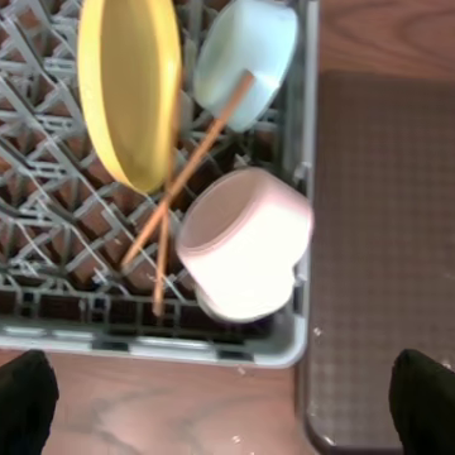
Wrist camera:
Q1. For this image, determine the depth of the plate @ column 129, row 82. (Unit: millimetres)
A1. 338 millimetres.

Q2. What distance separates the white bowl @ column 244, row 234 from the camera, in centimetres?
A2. 29.4 centimetres.

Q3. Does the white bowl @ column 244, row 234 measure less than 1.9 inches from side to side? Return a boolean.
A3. False

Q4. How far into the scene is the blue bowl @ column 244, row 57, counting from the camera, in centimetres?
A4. 32.7 centimetres.

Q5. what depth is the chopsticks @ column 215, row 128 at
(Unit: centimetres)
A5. 33.9 centimetres.

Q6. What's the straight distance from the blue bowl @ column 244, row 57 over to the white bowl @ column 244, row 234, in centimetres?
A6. 14.5 centimetres.

